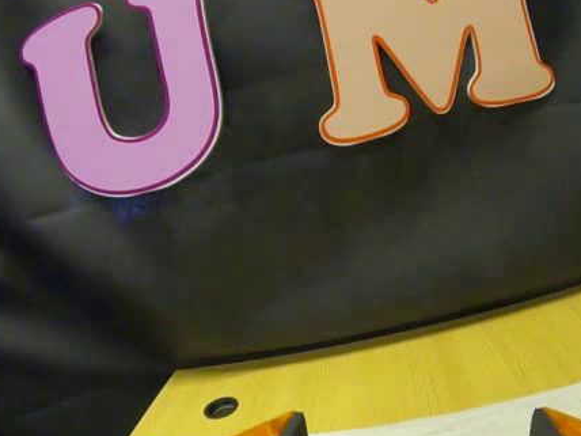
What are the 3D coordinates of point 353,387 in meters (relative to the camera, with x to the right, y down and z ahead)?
(0.069, 0.240, 0.502)

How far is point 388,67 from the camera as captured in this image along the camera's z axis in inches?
19.35

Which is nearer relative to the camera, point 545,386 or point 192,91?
point 545,386

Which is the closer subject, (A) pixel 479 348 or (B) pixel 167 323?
(A) pixel 479 348

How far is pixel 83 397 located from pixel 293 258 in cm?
48.1

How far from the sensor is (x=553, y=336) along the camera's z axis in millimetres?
456

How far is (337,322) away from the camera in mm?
602

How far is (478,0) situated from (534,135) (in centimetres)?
22.2

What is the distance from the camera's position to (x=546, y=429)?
10.8cm

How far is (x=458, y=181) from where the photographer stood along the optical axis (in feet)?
1.732

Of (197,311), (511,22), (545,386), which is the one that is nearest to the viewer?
(545,386)

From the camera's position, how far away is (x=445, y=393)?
1.400ft

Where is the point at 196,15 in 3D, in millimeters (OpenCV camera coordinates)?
(-132, -273, 473)

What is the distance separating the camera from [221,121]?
0.512 meters

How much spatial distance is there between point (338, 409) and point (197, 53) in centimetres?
50.3

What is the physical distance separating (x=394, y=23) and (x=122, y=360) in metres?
0.674

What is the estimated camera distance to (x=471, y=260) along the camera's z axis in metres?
0.555

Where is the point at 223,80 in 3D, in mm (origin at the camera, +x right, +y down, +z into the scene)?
(-89, -183, 499)

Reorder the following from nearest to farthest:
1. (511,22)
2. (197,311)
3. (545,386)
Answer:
(545,386)
(511,22)
(197,311)

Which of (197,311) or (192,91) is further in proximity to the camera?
(197,311)

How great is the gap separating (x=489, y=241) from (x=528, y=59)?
0.960 ft

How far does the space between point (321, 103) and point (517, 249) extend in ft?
1.149

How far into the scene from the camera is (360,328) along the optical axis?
0.602 m
